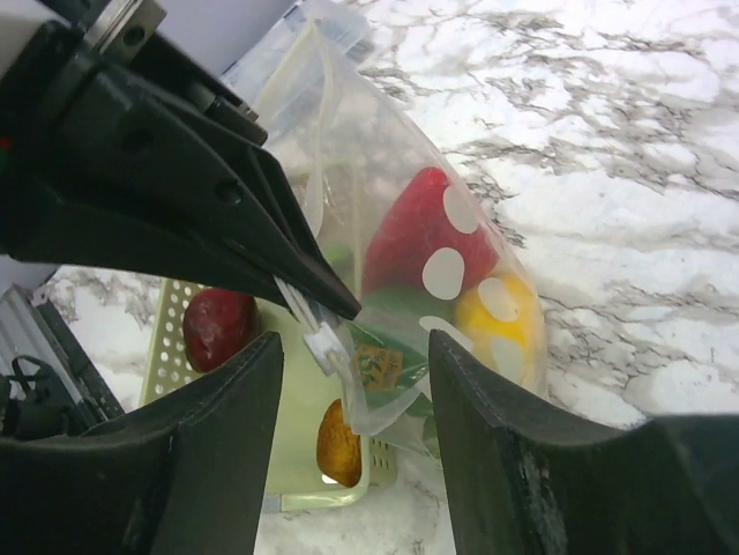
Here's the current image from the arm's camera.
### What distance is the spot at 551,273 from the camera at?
It's about 388 millimetres away.

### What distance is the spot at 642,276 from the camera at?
It's about 360 millimetres away.

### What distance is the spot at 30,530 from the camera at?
It's about 44 millimetres away.

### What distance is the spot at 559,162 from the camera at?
It's about 430 millimetres away.

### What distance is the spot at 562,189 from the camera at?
It's about 417 millimetres away.

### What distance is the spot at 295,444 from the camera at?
It's about 403 millimetres away.

